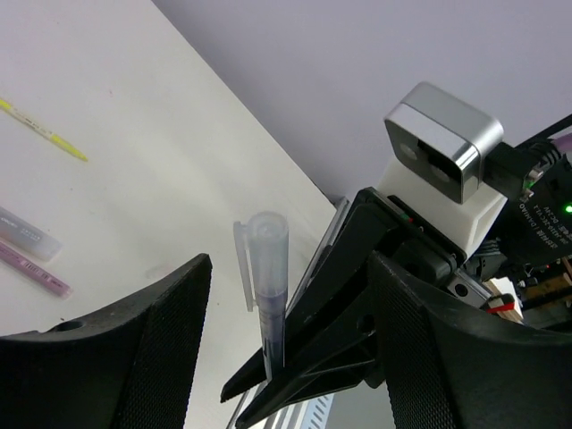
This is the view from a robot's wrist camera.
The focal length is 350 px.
How much space is there between your fingertips and the slim purple pen at column 11, row 256 in meters?
Answer: 0.310
Looking down the gripper's axis, how far ahead of the tips is the yellow pen at column 50, row 136 in meters?
Answer: 0.260
how much to nudge the hand left or right for the yellow pen at column 50, row 136
Report lengths in meters.
Answer: 0.287 to the left
